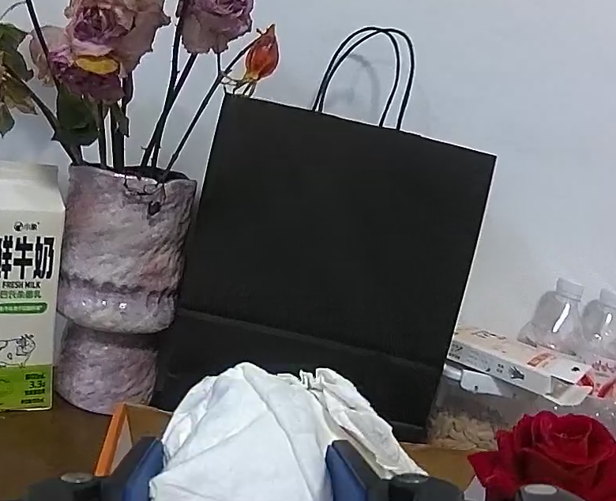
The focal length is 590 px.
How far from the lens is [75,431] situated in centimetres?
50.2

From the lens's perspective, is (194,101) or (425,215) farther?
(194,101)

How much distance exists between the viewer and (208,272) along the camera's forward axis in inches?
20.83

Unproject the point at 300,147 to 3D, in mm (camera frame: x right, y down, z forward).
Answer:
(-6, -91, 519)

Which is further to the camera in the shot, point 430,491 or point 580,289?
point 580,289

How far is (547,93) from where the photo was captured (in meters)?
0.613

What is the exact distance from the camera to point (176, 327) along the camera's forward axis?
53.6 centimetres

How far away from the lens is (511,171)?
626 mm

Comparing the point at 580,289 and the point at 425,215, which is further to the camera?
the point at 580,289

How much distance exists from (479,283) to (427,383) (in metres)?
0.160

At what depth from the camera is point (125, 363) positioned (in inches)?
21.52

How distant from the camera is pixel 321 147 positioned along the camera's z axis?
519 millimetres

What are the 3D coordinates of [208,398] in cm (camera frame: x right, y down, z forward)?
(-2.7, 4.0, 15.5)

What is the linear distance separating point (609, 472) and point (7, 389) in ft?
1.674

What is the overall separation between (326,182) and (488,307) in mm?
259

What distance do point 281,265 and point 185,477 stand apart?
0.406 metres

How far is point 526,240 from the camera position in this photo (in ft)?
2.093

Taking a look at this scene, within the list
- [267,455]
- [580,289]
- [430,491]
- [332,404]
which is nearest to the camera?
[430,491]

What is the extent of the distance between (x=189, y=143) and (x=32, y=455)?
35.6cm

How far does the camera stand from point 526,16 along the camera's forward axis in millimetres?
600

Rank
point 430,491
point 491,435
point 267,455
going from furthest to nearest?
point 491,435 → point 267,455 → point 430,491

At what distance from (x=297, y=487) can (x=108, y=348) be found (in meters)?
0.452

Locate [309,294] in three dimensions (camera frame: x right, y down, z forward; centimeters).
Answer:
(0.1, 3.9, 53.3)
